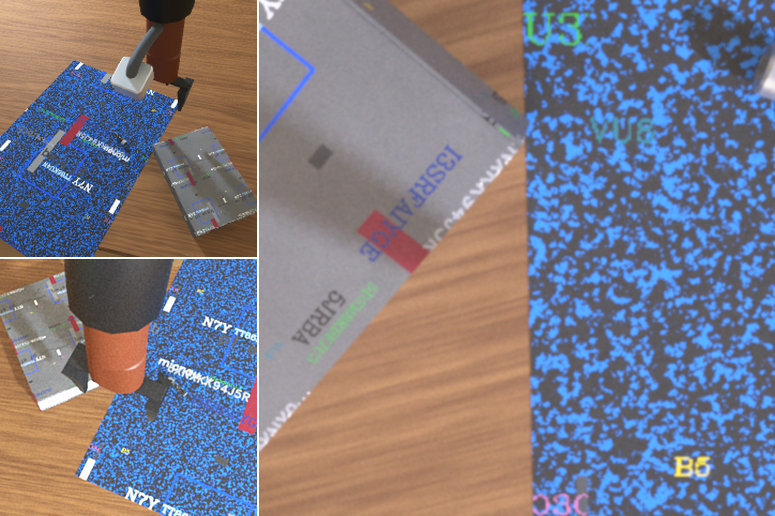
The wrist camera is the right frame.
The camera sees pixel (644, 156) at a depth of 0.229 m.
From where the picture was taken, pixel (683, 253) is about 0.236 m away.
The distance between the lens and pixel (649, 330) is 0.243 m.
